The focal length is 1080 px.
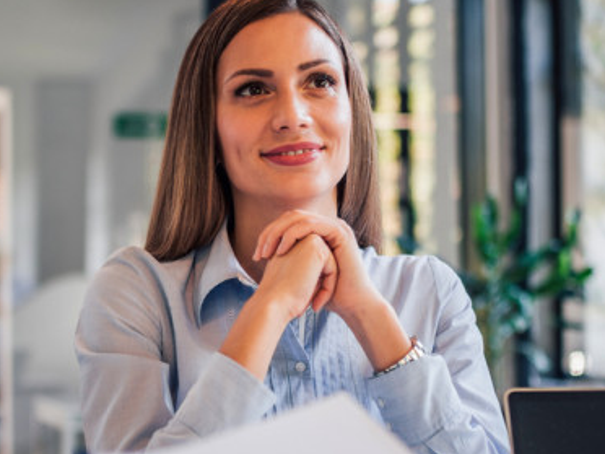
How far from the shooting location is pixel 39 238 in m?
4.27

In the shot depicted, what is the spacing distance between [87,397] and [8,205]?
280cm

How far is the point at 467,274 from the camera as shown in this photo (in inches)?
175

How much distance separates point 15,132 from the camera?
4.26 m

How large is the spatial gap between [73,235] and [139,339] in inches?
109

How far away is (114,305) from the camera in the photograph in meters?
1.68

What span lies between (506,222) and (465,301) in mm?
3049

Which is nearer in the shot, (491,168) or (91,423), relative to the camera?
(91,423)

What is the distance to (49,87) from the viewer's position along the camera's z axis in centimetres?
433

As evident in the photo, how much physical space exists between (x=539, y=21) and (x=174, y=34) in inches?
61.4

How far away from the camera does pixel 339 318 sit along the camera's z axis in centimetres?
179

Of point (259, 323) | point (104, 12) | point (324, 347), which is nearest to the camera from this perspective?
point (259, 323)

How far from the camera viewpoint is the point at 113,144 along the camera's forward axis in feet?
14.5

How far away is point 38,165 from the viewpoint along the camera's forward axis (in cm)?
430

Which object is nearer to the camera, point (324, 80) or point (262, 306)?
point (262, 306)

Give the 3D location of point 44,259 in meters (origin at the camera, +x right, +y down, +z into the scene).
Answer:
(-1.03, 0.13, 4.28)

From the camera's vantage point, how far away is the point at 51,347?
4.24 metres

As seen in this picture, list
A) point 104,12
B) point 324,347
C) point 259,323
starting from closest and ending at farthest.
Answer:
point 259,323 < point 324,347 < point 104,12

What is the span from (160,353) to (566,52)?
10.8 ft

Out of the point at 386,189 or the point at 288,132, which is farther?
the point at 386,189

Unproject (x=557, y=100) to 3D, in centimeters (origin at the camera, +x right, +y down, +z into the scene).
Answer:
(106, -53, 461)

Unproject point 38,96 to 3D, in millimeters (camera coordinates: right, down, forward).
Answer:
(-1050, -515, 4306)

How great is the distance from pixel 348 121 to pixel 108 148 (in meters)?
2.68
